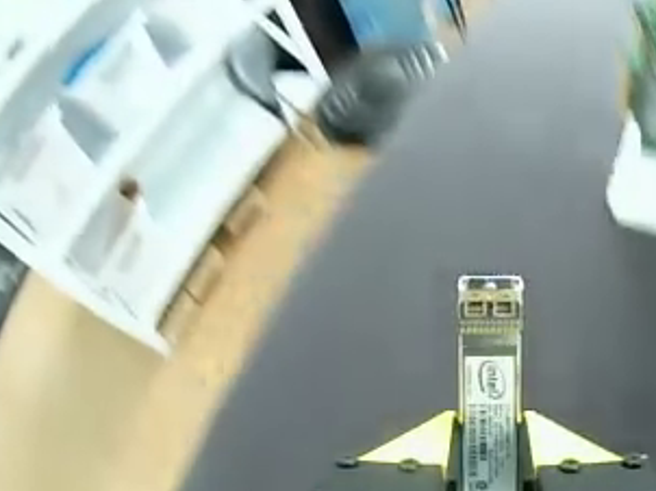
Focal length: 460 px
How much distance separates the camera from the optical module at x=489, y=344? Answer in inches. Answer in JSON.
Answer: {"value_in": 4.2}
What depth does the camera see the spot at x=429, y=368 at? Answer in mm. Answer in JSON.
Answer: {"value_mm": 294}
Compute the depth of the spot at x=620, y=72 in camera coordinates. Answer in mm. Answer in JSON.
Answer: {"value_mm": 352}
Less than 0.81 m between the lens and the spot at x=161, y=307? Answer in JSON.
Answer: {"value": false}
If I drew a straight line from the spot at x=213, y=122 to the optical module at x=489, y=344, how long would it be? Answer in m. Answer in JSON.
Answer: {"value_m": 1.904}
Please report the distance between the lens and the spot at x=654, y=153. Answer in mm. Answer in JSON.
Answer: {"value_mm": 246}
